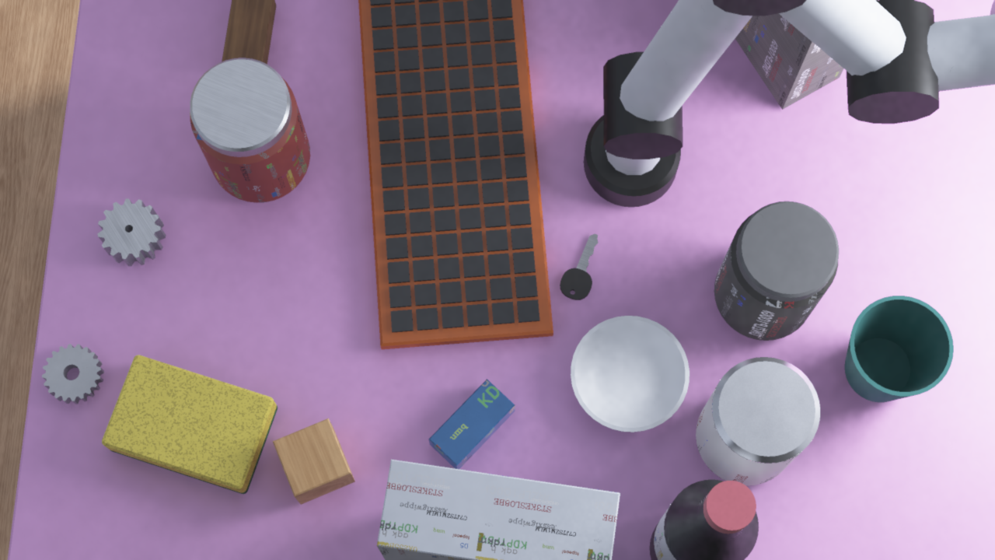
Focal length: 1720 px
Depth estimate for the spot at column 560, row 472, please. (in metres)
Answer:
1.27 metres.
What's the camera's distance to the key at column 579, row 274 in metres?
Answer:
1.31 metres.
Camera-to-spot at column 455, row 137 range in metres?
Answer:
1.33 metres.
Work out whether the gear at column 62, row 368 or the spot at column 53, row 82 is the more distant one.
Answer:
The spot at column 53, row 82.
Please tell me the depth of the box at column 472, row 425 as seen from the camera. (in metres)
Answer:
1.26 metres.
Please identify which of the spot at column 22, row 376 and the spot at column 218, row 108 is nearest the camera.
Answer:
The spot at column 218, row 108.
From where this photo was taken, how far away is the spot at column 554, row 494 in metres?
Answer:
1.06 metres.
